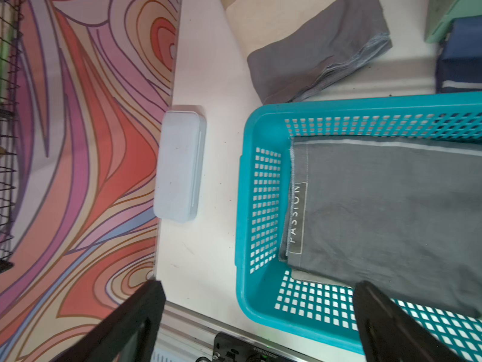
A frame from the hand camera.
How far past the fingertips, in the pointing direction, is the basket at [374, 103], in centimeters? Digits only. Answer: 17.1
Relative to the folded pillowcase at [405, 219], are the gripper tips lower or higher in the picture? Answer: lower
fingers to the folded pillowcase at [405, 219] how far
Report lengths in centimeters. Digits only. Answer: 27.7
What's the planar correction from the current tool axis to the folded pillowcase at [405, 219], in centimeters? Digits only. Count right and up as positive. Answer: [20.7, -8.7]
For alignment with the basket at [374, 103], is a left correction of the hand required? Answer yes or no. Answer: no
